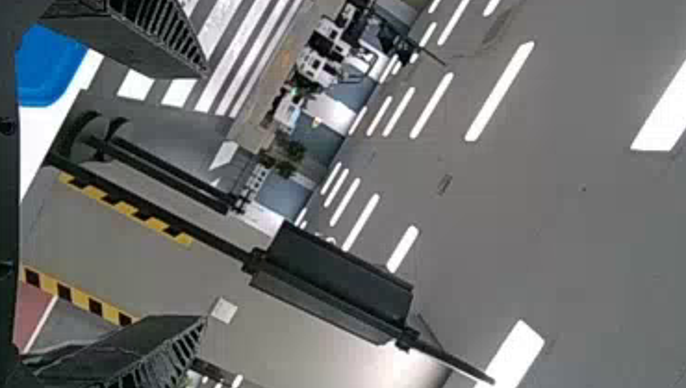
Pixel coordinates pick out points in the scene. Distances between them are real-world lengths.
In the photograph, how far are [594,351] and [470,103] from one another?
3602 mm

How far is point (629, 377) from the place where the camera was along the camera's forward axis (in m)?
1.595

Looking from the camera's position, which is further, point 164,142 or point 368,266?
point 164,142

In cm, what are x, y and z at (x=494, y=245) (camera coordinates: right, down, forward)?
(111.5, 38.3, 291.7)

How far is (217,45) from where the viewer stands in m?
3.471

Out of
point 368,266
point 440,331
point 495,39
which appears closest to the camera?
point 368,266

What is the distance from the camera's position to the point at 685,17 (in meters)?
2.344

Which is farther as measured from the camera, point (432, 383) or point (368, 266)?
point (432, 383)

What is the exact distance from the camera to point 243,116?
6538 millimetres

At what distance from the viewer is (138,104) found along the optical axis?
2664 millimetres

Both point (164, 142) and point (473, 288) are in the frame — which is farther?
point (164, 142)

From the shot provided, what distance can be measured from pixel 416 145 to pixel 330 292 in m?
4.537

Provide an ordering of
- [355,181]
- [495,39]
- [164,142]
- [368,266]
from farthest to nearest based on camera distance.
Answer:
[355,181] > [495,39] > [164,142] > [368,266]

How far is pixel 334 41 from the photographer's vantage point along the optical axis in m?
8.377

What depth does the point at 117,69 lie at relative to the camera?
2.181m

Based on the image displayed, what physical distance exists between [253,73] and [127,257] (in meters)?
3.732

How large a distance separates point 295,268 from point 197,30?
2.005 m

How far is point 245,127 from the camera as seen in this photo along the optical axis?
6.677 meters

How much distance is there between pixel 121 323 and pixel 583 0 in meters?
4.488

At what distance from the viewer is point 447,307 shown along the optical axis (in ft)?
10.039

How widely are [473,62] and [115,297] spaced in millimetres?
5133

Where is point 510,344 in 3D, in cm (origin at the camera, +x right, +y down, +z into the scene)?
(97.2, 87.1, 227.5)

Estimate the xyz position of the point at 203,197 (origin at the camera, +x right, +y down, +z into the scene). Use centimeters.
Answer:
(-80.8, 2.1, 234.8)
